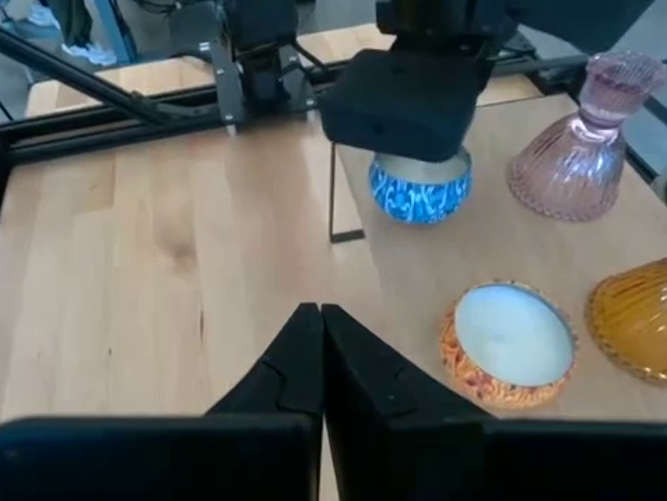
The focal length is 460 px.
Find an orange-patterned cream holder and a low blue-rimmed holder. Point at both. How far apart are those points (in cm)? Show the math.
Orange-patterned cream holder: pixel (508, 335), depth ≈ 22.2 cm
Low blue-rimmed holder: pixel (420, 188), depth ≈ 27.4 cm
Difference in the image plane ≈ 8.3 cm
Depth difference = 27.4 − 22.2 = 5.2 cm
Total distance = √(difference in the image plane² + depth difference²) = √(8.3² + 5.2²) = 9.8 cm
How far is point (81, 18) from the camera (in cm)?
206.6
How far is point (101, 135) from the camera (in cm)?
59.3
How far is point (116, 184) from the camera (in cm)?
56.1
